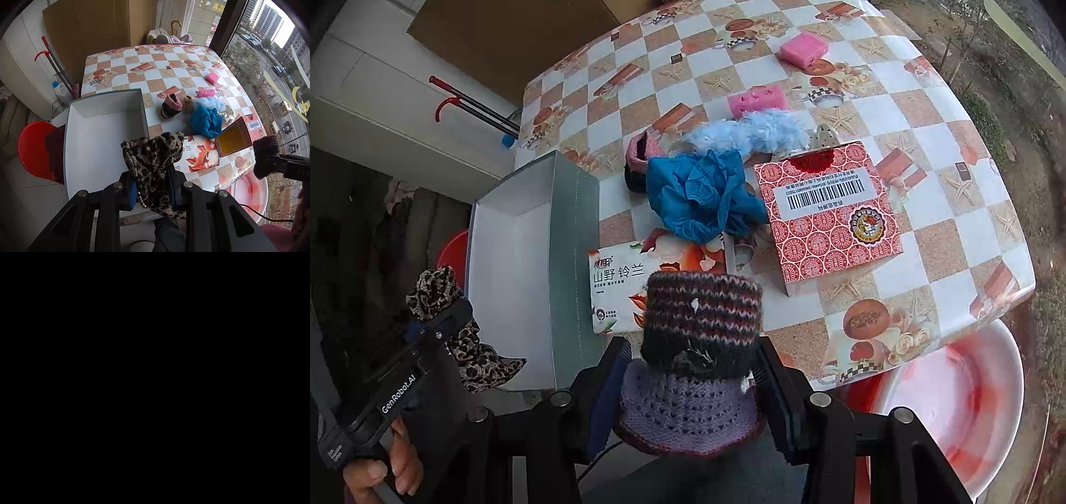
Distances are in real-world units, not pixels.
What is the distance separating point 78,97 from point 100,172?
0.782m

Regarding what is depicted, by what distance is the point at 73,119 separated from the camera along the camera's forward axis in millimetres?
285

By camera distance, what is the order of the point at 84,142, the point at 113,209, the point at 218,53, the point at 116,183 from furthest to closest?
1. the point at 218,53
2. the point at 84,142
3. the point at 116,183
4. the point at 113,209

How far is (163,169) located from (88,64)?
1.953 feet

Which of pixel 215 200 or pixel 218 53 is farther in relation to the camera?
pixel 218 53

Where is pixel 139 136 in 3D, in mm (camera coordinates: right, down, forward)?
(-38, 11, 343)

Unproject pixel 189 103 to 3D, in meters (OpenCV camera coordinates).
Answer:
(0.119, -0.090, 0.357)

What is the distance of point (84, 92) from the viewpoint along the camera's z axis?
1.278ft

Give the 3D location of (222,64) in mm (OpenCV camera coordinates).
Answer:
(416, -402, 529)

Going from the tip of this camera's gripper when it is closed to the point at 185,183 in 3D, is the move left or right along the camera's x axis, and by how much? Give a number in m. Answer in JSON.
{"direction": "right", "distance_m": 0.024}

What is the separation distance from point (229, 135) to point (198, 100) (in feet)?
0.445

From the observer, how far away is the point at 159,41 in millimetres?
564

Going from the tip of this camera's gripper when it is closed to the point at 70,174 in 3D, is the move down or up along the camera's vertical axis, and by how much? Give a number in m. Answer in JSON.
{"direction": "down", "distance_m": 0.059}

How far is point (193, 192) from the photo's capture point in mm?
69

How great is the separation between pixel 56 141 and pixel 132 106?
527mm

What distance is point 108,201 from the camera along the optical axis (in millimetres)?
62

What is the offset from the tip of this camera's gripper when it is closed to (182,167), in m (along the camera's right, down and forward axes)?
(0.070, 0.046, 0.128)

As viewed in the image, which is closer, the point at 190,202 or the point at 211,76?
the point at 190,202

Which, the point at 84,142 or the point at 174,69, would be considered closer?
the point at 84,142

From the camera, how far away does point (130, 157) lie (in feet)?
0.285

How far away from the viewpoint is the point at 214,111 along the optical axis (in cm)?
28.5

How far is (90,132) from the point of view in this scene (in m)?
0.334

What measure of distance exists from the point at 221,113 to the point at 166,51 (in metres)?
0.421

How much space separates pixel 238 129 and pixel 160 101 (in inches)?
10.29

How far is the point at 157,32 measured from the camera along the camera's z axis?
2.205 feet

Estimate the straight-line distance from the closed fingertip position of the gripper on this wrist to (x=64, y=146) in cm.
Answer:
21.9

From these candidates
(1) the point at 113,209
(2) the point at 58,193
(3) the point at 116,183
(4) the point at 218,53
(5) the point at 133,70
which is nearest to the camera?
(1) the point at 113,209
